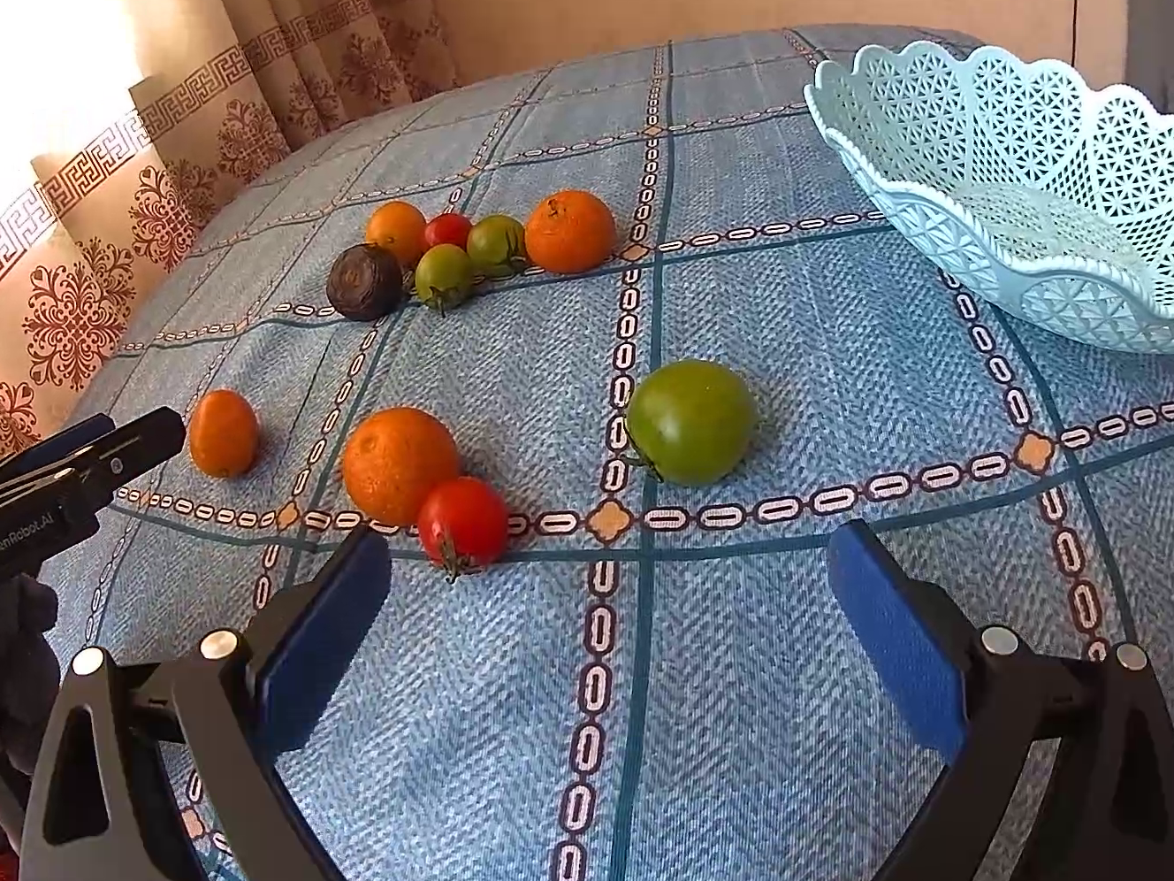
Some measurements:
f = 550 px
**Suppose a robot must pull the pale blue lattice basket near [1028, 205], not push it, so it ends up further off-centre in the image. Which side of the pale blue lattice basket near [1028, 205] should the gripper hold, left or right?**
right

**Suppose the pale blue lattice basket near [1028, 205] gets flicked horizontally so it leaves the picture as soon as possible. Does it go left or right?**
right

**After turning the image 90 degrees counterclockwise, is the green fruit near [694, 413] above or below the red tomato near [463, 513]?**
above

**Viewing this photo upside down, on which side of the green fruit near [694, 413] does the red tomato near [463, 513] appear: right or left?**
right

